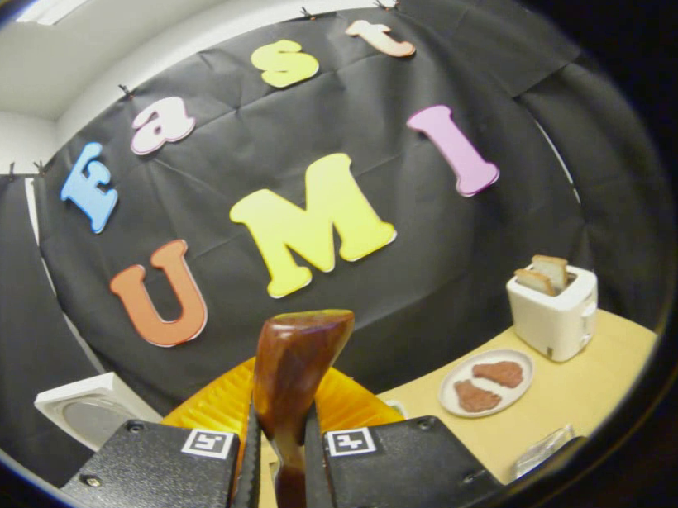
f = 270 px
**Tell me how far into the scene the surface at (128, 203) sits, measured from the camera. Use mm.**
It's roughly 610 millimeters from the lens.

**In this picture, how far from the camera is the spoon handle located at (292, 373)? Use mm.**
76 millimeters or so.

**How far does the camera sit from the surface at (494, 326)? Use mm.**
It's 674 millimeters away.

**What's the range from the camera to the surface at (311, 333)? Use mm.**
Roughly 76 millimeters from the viewpoint.

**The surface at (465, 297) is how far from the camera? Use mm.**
668 millimeters.

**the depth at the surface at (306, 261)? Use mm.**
Approximately 667 millimeters.

